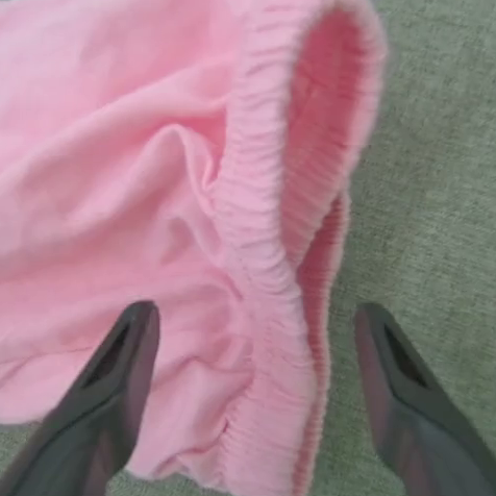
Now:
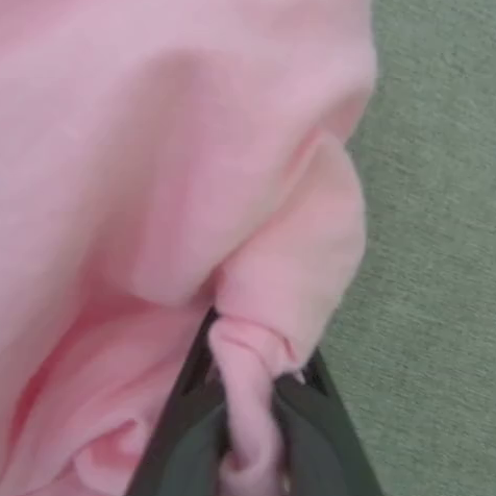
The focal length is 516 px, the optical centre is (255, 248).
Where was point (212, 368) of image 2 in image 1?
moved
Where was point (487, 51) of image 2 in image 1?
out of view
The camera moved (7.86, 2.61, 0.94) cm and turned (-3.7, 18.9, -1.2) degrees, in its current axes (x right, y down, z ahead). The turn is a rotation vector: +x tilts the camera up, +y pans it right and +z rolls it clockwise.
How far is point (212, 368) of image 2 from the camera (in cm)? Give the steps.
Same point in image 1: it moved, so can't triangulate
Estimated depth ~ 8.4 cm
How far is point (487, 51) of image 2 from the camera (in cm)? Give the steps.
Same point in image 1: out of view, so can't triangulate
Estimated depth ~ 19.4 cm
